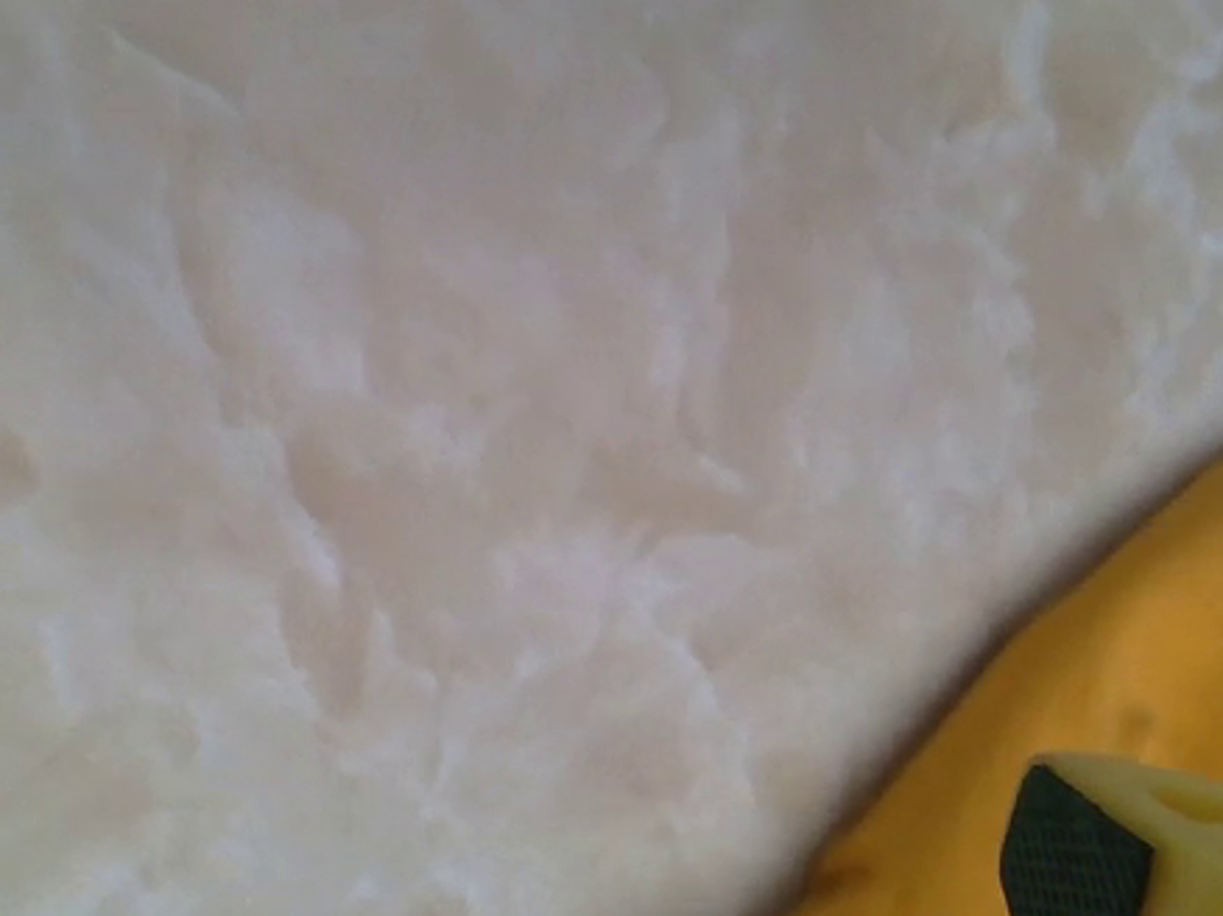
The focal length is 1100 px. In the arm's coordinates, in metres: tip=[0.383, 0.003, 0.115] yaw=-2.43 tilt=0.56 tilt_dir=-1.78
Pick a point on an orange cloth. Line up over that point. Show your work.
Orange cloth: at (1204, 654)
Going straight down, the gripper lands at: (187, 535)
Offset right in the picture ≈ 0.237 m
Offset up in the picture ≈ -0.048 m
Picture right, in the arm's axes = (cos(yaw), sin(yaw)) = (cos(-2.43), sin(-2.43)) = (-0.757, -0.653)
Picture up, in the arm's axes = (-sin(yaw), cos(yaw)) = (0.653, -0.757)
Move = offset right * picture right + offset up * picture up = 0.237 * (-0.757, -0.653) + (-0.048) * (0.653, -0.757) = (-0.211, -0.118) m
New position = tip + move = (0.383, 0.003) + (-0.211, -0.118) = (0.172, -0.115) m
Length of the move = sqrt((-0.211)^2 + (-0.118)^2) = 0.242 m
Already lined up (within 0.02 m)? 0.242 >= 0.02, so no
